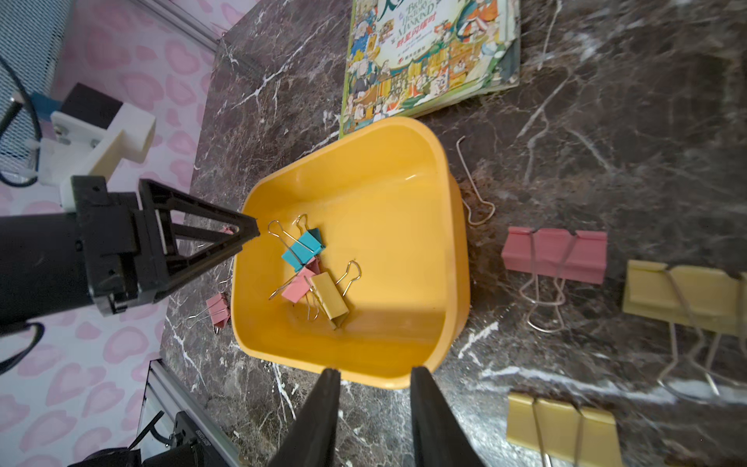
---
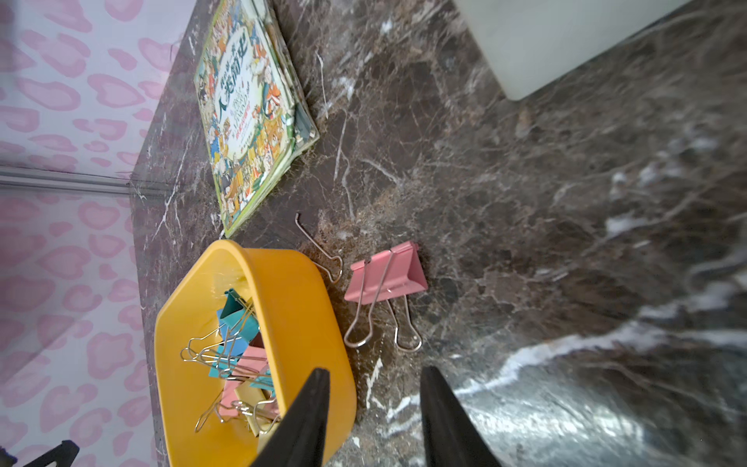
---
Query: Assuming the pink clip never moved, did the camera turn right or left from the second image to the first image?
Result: Left.
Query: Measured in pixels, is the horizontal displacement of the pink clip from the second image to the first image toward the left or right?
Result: Right.
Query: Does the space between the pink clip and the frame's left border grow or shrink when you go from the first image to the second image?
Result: Shrink.
